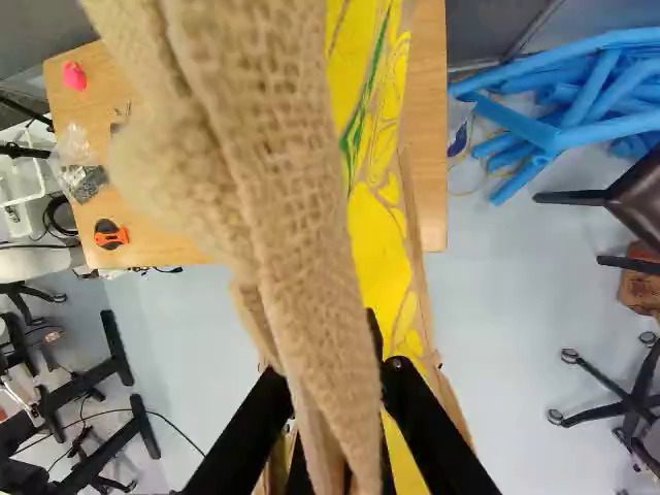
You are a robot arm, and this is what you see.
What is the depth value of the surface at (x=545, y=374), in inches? about 51.8 in
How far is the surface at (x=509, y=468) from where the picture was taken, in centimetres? about 146.1 cm
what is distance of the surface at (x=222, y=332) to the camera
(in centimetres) about 158.7 cm
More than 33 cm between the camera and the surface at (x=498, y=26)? yes
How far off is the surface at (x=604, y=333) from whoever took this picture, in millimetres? about 1224 mm
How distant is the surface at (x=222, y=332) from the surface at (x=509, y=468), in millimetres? about 2001 mm
